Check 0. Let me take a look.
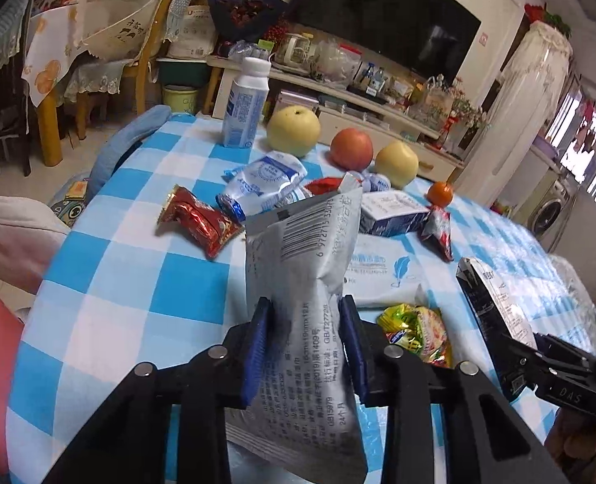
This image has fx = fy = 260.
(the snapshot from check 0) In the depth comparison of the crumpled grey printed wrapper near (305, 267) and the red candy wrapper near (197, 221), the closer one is the crumpled grey printed wrapper.
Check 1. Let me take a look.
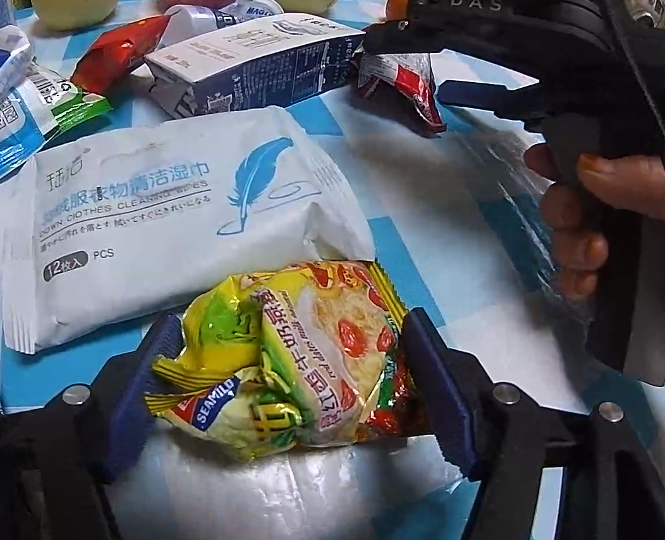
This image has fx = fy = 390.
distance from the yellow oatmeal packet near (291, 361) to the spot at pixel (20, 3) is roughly 59.1 in
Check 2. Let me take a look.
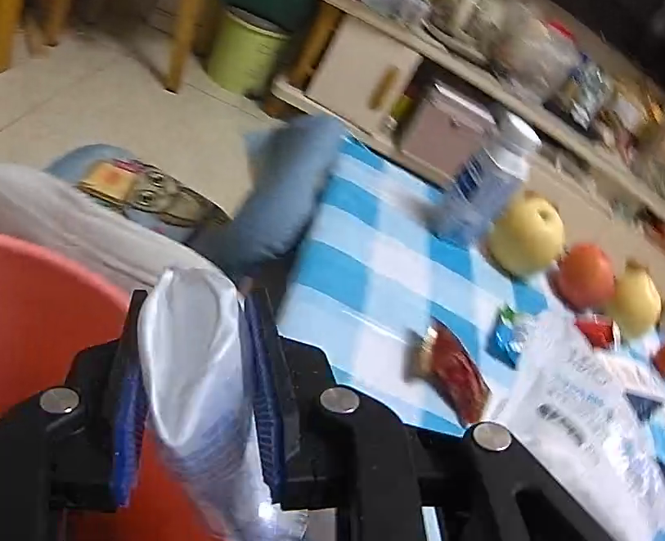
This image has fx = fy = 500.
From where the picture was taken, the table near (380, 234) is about 17.6 in away.
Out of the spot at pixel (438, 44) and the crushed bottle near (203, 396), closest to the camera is the crushed bottle near (203, 396).
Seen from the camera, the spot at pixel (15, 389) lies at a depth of 8.9 in.
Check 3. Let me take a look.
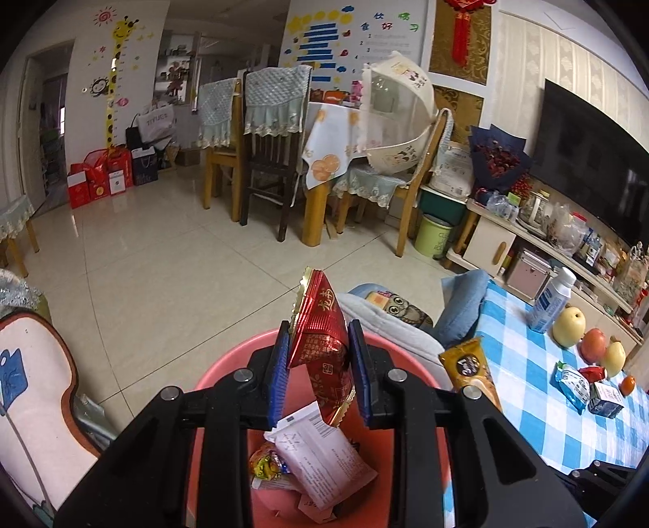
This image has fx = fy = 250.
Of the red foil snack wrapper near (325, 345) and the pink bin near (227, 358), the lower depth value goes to the red foil snack wrapper.
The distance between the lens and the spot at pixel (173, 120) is 83.5 in.
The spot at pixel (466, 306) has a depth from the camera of 14.5 in.
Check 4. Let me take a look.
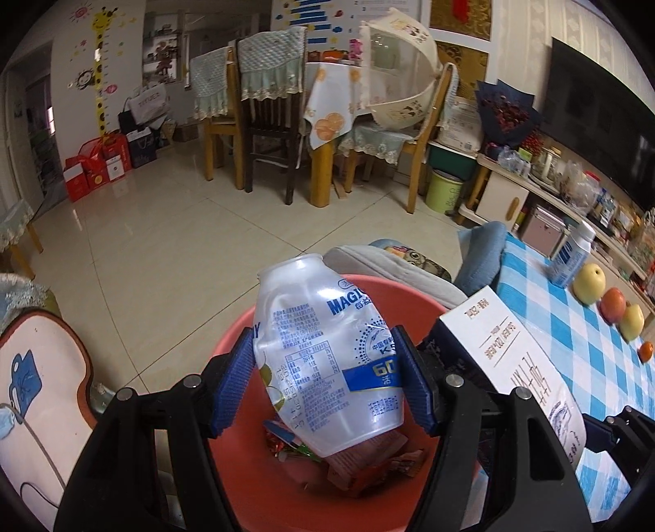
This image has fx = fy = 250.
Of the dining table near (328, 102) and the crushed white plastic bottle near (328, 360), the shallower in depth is the crushed white plastic bottle.
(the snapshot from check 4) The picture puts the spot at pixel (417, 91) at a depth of 37.6 in.
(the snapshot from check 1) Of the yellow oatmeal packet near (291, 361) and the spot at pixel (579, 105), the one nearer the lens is the yellow oatmeal packet near (291, 361).
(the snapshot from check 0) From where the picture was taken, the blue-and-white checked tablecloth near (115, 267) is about 6.4 in away.
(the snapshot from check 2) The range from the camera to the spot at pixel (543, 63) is 50.8 in.
